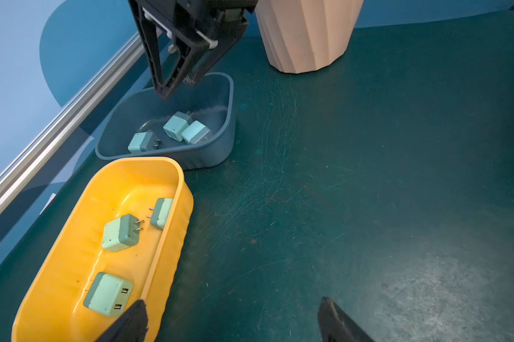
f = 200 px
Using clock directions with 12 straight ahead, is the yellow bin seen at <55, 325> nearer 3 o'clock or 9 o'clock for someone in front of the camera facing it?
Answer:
3 o'clock
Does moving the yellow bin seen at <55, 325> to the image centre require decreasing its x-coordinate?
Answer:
No
